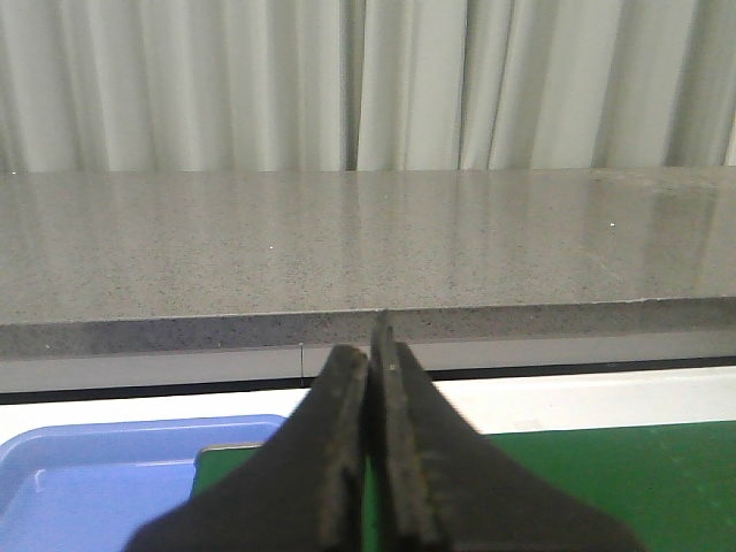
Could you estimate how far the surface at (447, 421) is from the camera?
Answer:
8.5 centimeters
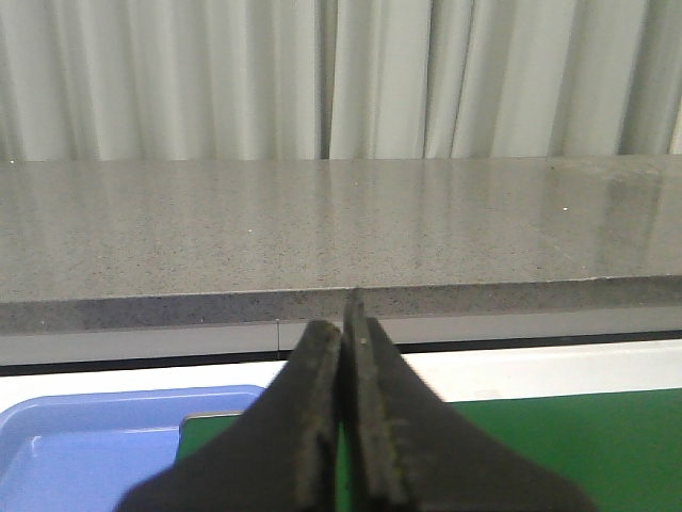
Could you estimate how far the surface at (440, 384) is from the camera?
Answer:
58.7 centimeters
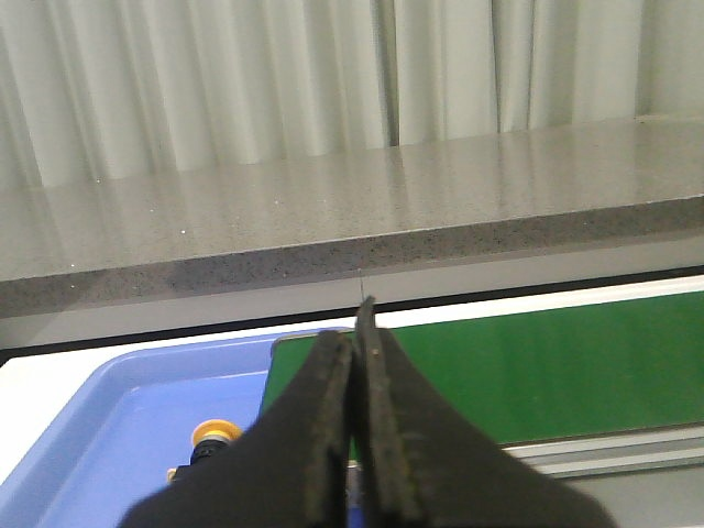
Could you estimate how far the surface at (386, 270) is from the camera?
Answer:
61.2 centimeters
